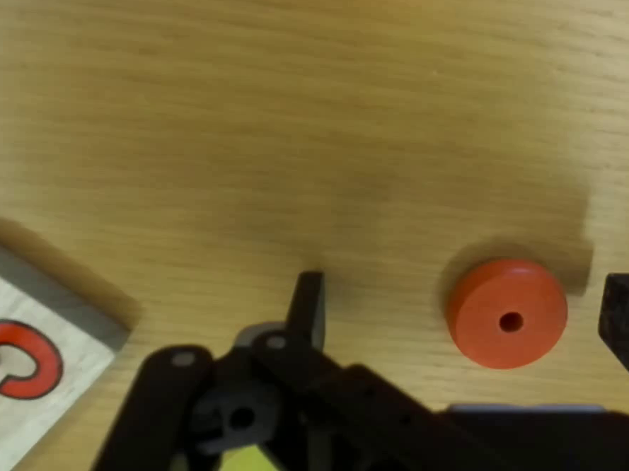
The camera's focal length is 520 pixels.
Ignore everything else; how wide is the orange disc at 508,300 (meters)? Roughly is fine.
0.04 meters

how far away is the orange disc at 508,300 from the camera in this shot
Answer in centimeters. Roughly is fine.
16 centimeters

